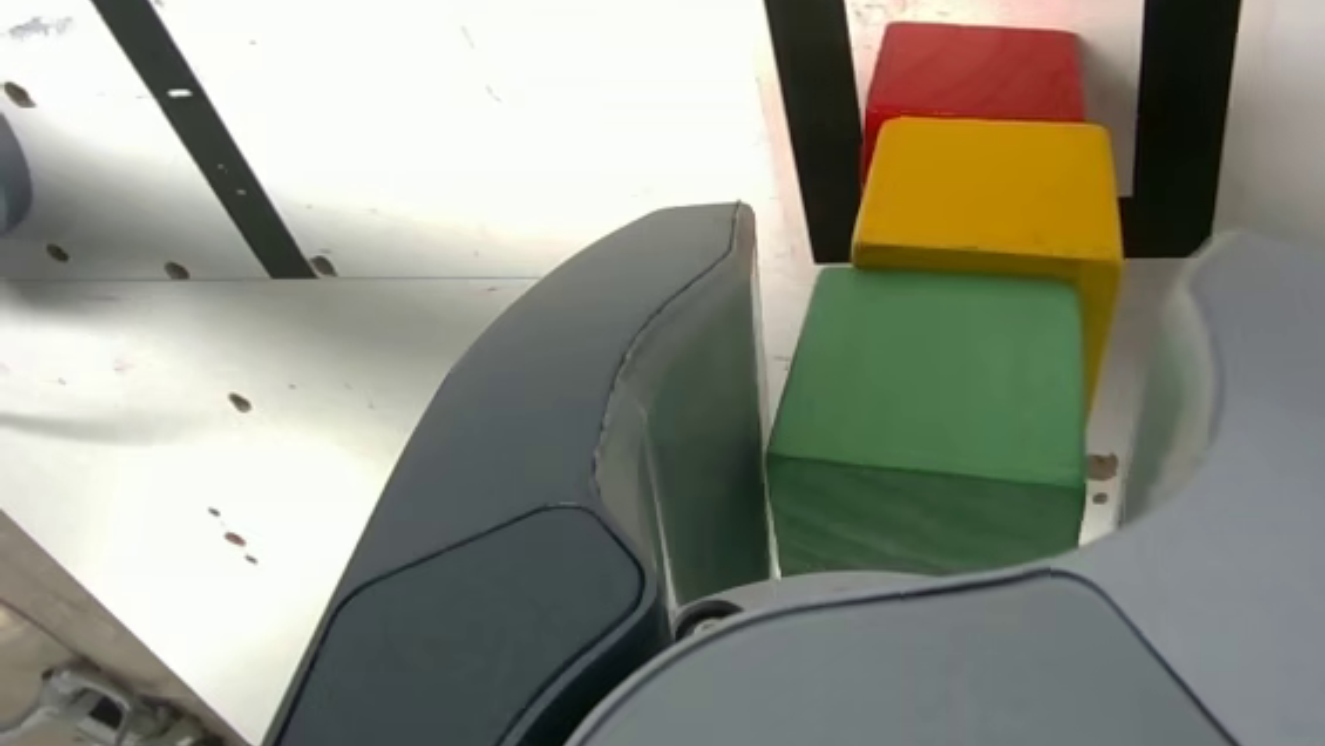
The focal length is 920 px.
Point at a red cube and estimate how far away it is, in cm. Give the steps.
Pixel: (974, 71)
Opposite edges: (868, 102), (1084, 102)
Apparent size = 1084 − 868 = 216 px
Physical size ≈ 4.0 cm
Depth = focal length × physical size ÷ apparent size = 920 × 4.0 ÷ 216 = 17.0 cm
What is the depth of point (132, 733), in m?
2.80
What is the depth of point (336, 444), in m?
0.36
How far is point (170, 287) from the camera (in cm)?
32.5
